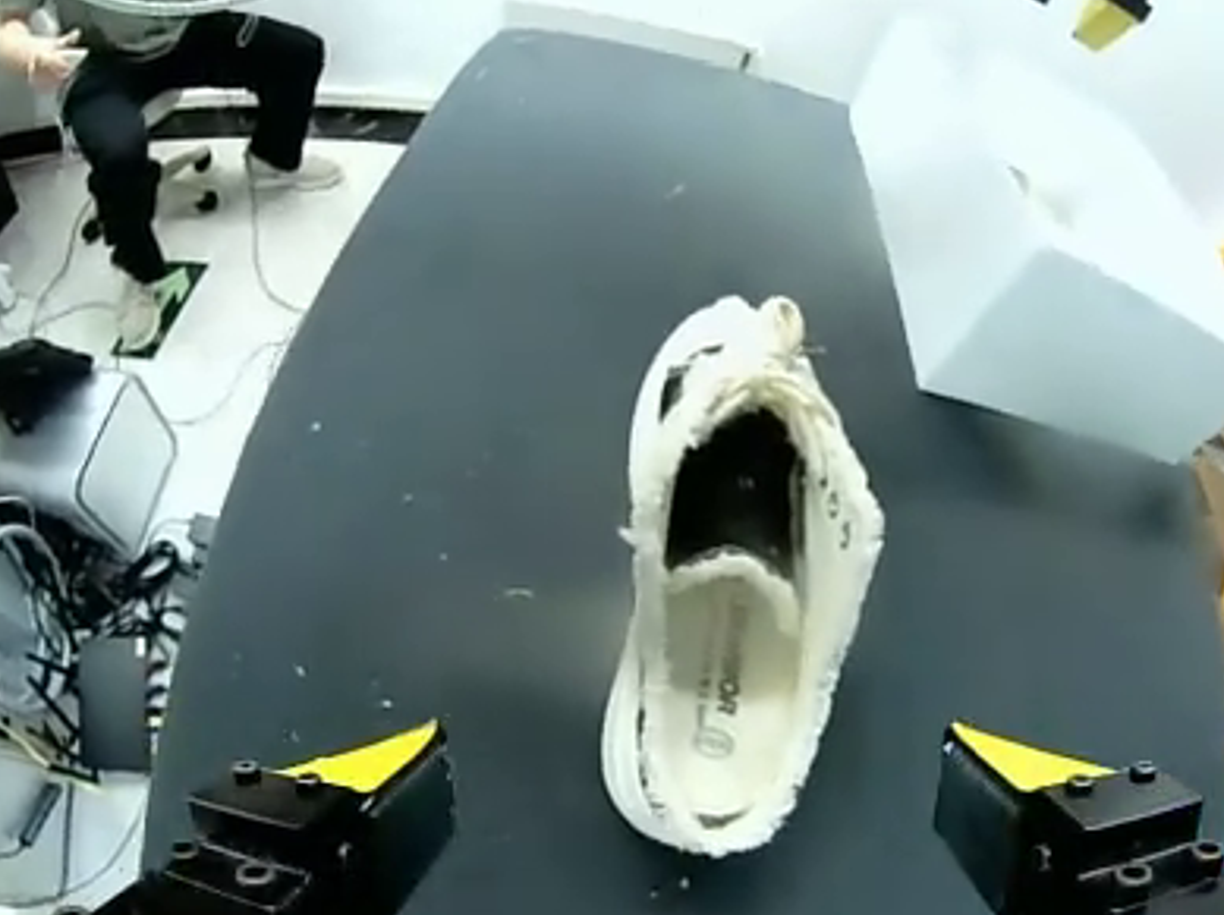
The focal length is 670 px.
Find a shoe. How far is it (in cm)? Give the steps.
Position in the image: (750, 532)
Edges: (634, 567), (866, 588)
Apparent span = sqrt((866 - 634)^2 + (588 - 567)^2) = 233 px
Real span: about 8.3 cm
Depth = focal length * real span / apparent span = 670 * 8.3 / 233 = 23.9 cm
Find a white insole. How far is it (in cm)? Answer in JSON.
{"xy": [731, 643], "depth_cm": 27.0}
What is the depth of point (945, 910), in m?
0.268
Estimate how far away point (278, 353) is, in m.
1.120
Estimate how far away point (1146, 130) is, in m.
1.247
